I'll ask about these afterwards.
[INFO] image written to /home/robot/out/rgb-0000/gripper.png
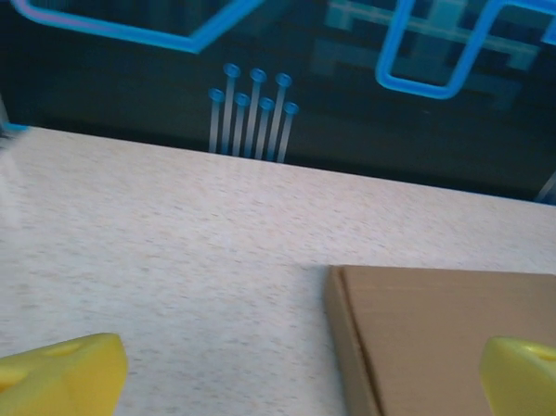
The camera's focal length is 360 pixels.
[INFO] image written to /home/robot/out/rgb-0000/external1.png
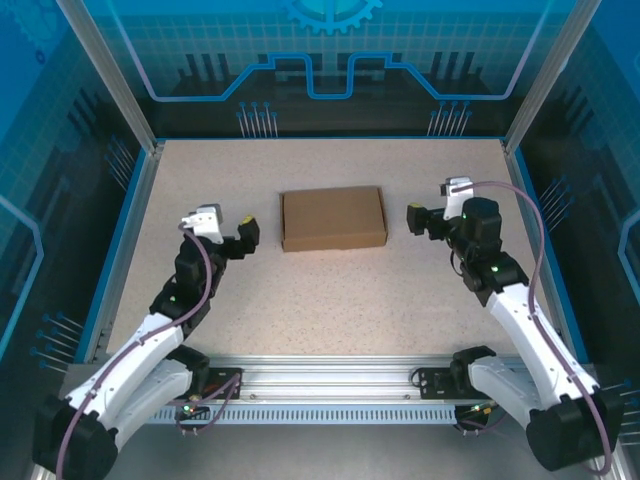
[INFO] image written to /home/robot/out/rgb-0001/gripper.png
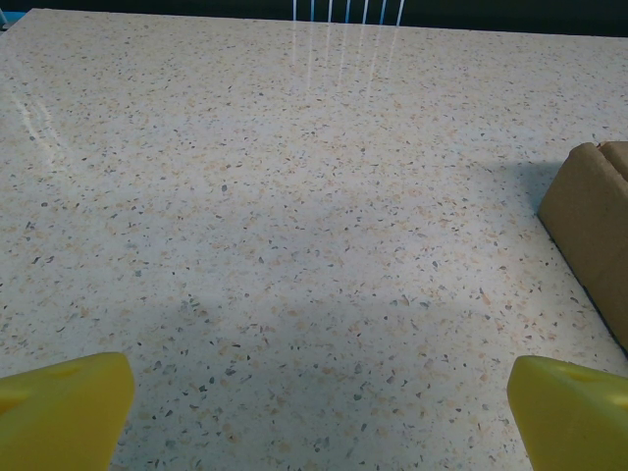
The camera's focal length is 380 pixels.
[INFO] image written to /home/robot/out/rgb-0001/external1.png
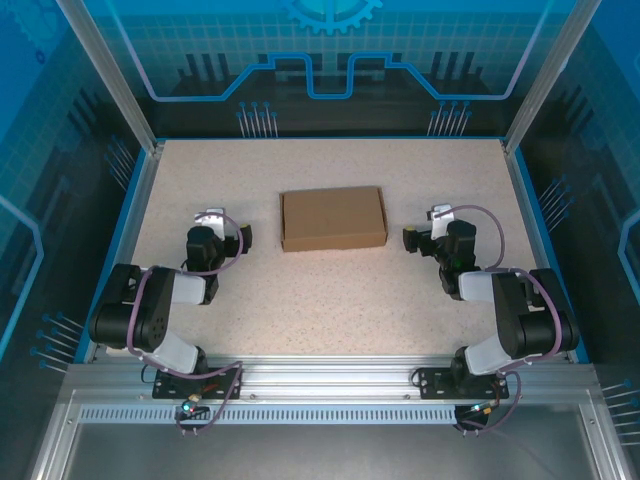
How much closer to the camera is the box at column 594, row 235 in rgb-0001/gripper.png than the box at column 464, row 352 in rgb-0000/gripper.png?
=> 123 mm
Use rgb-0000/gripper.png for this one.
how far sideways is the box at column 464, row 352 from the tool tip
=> 139 mm right
